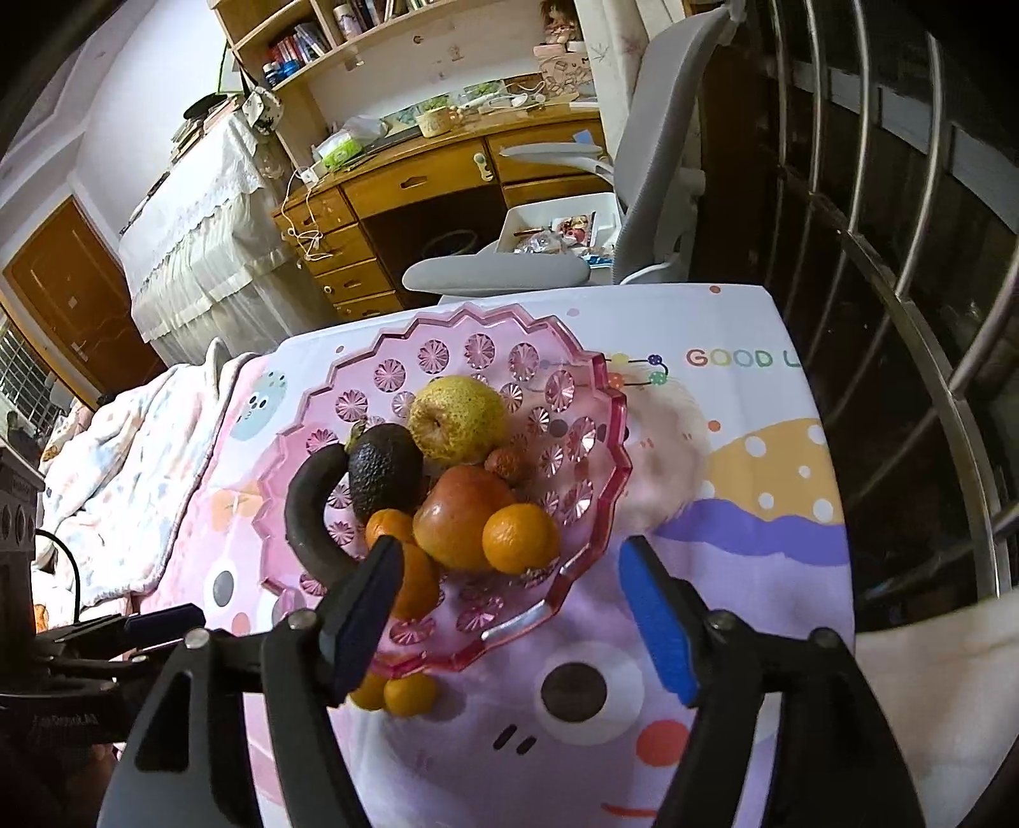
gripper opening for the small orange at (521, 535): 0.039 m
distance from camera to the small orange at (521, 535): 0.187 m
